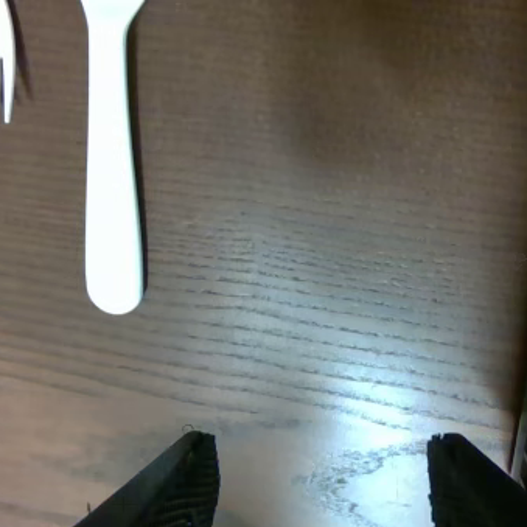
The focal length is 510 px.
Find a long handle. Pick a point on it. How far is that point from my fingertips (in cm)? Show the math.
Where the fingertips would meet: at (311, 459), depth ≈ 9.5 cm
Long handle: at (114, 251), depth ≈ 19.2 cm
Ahead = object depth − fingertip depth = 19.2 − 9.5 = 9.7 cm
Right of the fingertips ≈ -7.6 cm
Down from the fingertips ≈ -4.5 cm
Straight-line distance = √(ahead² + right² + down²) = √(9.7² + (-7.6)² + (-4.5)²) = 13.1 cm
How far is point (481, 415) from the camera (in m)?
0.214
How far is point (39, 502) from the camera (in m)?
0.242
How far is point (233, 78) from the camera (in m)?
0.176
